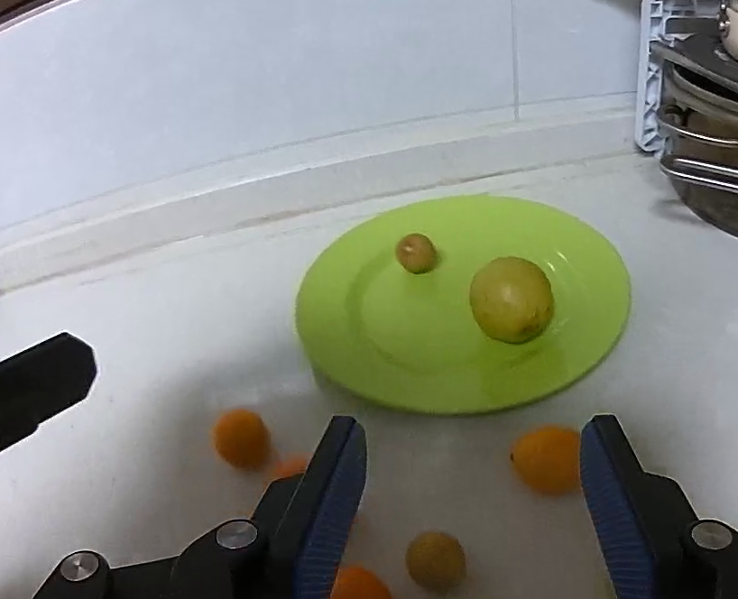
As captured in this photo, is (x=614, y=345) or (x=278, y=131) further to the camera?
(x=278, y=131)

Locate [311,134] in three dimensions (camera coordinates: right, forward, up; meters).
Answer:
(-0.055, 0.486, 0.147)

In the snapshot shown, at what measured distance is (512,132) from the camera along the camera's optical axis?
1.597 feet

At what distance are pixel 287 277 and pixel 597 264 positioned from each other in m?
0.236

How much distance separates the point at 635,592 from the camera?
0.231 feet

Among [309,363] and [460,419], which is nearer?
[460,419]

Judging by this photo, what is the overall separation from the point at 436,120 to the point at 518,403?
30.6 centimetres

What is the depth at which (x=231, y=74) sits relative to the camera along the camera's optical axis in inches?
17.40

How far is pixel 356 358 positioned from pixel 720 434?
0.708ft

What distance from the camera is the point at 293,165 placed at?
49.5 centimetres

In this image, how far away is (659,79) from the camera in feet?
1.431

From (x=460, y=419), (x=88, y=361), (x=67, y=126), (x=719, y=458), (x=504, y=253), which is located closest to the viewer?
(x=88, y=361)

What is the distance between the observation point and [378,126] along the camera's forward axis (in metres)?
0.488

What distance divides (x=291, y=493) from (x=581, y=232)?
345mm

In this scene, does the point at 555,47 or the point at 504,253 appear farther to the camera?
the point at 555,47

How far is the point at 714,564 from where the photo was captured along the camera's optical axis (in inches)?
2.43

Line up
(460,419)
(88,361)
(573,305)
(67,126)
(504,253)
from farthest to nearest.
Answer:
(67,126), (504,253), (573,305), (460,419), (88,361)

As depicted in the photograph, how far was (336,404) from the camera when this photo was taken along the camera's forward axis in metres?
0.327

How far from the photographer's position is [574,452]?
0.239 meters

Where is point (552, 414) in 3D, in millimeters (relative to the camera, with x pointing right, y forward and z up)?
(100, 290, -64)

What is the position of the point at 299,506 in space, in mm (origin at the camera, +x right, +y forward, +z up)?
(-13, 91, -35)

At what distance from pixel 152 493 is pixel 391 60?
38.3 cm

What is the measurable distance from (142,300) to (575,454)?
368 millimetres
